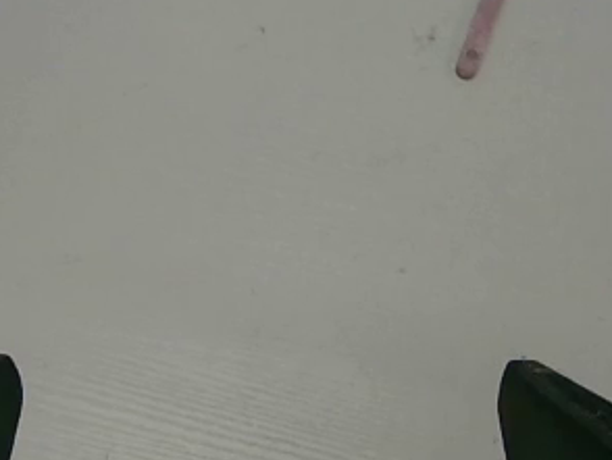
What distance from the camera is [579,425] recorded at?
108 millimetres

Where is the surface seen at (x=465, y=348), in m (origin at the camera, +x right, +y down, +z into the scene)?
(0.076, 0.057, 0.390)

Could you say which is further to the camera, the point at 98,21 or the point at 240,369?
the point at 98,21

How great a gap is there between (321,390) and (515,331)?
100mm

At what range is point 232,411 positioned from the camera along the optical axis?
1.200 ft

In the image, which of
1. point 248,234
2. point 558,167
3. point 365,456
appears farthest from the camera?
point 558,167

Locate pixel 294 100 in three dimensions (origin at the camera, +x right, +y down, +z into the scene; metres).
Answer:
(-0.006, -0.068, 0.437)

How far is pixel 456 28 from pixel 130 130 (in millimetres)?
193

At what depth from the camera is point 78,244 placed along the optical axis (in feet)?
1.286

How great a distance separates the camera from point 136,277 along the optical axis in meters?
0.388

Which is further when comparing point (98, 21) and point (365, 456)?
point (98, 21)

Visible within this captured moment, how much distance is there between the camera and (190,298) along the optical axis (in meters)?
0.386

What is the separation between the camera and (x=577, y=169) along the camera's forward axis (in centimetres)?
43.8

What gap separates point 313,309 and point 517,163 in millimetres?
138

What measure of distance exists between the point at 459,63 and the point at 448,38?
19 millimetres

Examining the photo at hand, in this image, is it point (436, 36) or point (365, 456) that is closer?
point (365, 456)

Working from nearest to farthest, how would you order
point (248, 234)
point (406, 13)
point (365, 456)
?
point (365, 456) → point (248, 234) → point (406, 13)

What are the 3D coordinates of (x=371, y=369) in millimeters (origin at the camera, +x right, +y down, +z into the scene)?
(31, 66, 381)

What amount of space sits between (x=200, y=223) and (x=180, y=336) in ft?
0.192

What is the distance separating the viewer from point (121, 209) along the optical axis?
40.2 cm

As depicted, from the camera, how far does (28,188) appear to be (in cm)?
40.2

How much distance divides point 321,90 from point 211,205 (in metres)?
0.090

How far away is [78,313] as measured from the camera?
37.8cm
